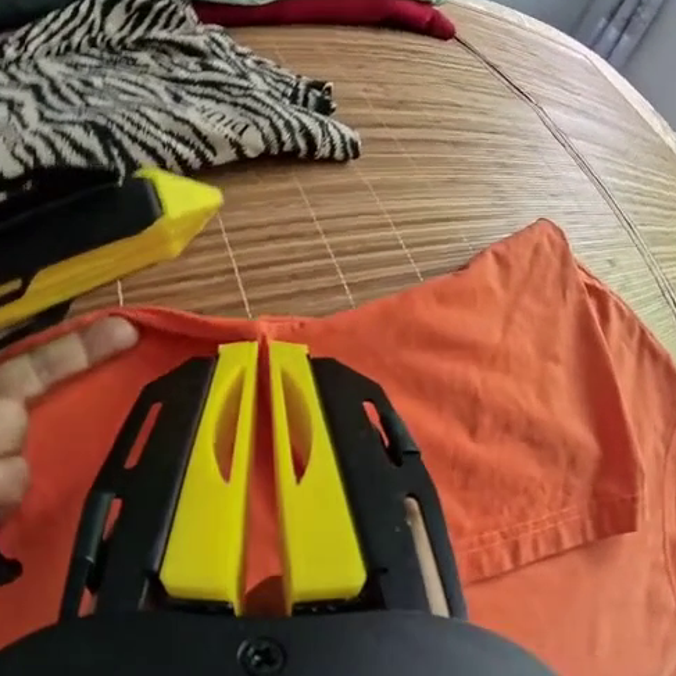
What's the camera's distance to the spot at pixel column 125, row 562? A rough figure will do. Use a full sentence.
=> Measured from the camera, the spot at pixel column 125, row 562 is 53 mm away.
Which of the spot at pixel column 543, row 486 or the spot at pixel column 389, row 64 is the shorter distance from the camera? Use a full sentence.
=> For the spot at pixel column 543, row 486 versus the spot at pixel column 389, row 64, closer to the camera is the spot at pixel column 543, row 486.
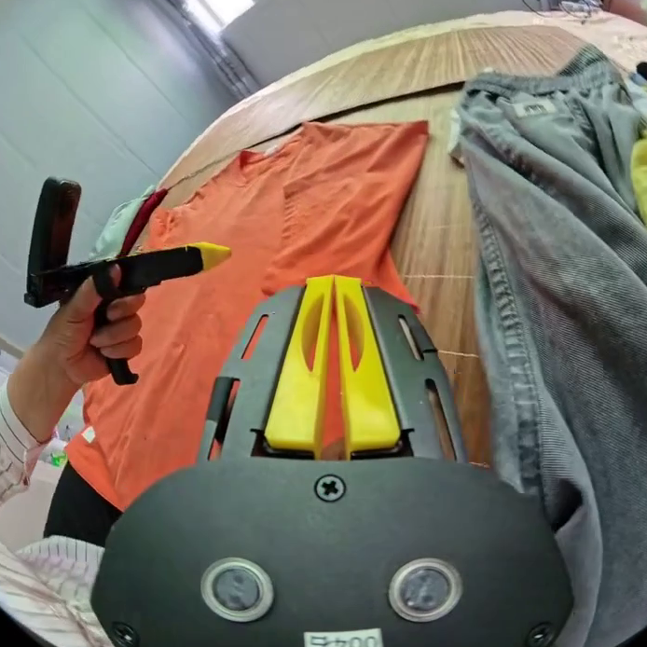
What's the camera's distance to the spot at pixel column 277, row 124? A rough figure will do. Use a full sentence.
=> Measured from the camera, the spot at pixel column 277, row 124 is 533 mm away.
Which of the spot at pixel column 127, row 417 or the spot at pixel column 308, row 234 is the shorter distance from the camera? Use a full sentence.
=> For the spot at pixel column 127, row 417 versus the spot at pixel column 308, row 234, closer to the camera is the spot at pixel column 308, row 234.
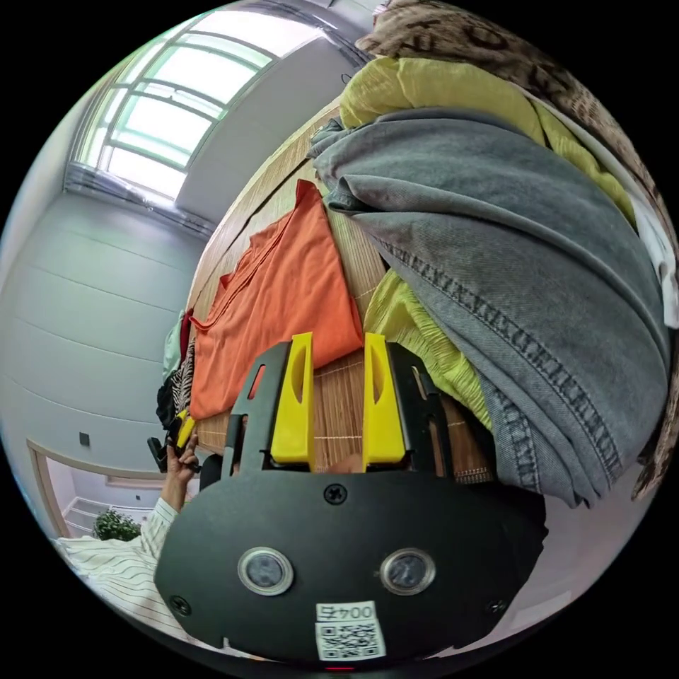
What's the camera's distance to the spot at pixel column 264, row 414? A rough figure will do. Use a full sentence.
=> Measured from the camera, the spot at pixel column 264, row 414 is 72 mm away.
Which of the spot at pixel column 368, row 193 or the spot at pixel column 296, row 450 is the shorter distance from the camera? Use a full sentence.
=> For the spot at pixel column 368, row 193 versus the spot at pixel column 296, row 450, closer to the camera is the spot at pixel column 296, row 450.
